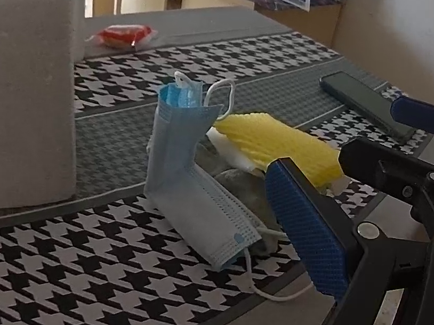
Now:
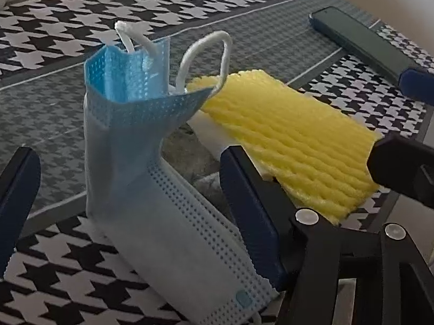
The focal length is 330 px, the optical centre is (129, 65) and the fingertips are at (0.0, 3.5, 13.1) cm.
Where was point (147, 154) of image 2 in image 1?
[185, 156]
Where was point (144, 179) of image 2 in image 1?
[182, 172]
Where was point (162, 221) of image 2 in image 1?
[193, 196]
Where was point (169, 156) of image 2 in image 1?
[199, 163]
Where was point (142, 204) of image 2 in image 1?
[180, 186]
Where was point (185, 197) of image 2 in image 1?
[208, 183]
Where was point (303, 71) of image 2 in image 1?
[307, 120]
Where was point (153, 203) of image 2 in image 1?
[187, 185]
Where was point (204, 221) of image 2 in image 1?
[220, 197]
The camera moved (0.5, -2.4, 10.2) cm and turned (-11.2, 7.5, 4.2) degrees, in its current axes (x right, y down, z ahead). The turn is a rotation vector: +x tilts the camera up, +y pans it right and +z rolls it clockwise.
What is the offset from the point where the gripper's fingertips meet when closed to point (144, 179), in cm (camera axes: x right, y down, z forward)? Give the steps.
In image 1: (182, 172)
Lens distortion: small
Without the rotation = (182, 172) rotated by (11.2, -7.5, -4.2) degrees = (142, 101)
Disparity in y = 101 - 179 = -78 px
Pixels from centre = 101 - 65 = 36 px
Depth = (focal length * move down - pixels from centre * move ahead) / disparity = (330 * (-2.4) - 36 * 10.2) / (-78) = (-792 - 367.2) / (-78) = -1159.2 / (-78) = 14.9 cm
Right of the camera ~ 0.7 cm
Down from the camera ~ 5.4 cm
Offset = (right, down, depth) - fingertips = (0.7, 5.4, 14.9) - (0.0, 3.5, 13.1) = (0.7, 1.9, 1.8) cm
Would closing now pinch that exact spot? no
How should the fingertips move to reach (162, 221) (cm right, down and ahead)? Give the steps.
In image 1: (193, 196)
Lens distortion: noticeable, but triangulation still works here
Without the rotation = (193, 196) rotated by (11.2, -7.5, -4.2) degrees = (153, 121)
Disparity in y = 121 - 221 = -100 px
Pixels from centre = 121 - 65 = 56 px
Depth = (focal length * move down - pixels from centre * move ahead) / disparity = (330 * (-2.4) - 56 * 10.2) / (-100) = (-792 - 571.2) / (-100) = -1363.2 / (-100) = 13.6 cm
Right of the camera ~ 1.5 cm
Down from the camera ~ 7.0 cm
Offset = (right, down, depth) - fingertips = (1.5, 7.0, 13.6) - (0.0, 3.5, 13.1) = (1.5, 3.5, 0.5) cm
Would closing now pinch that exact spot? no
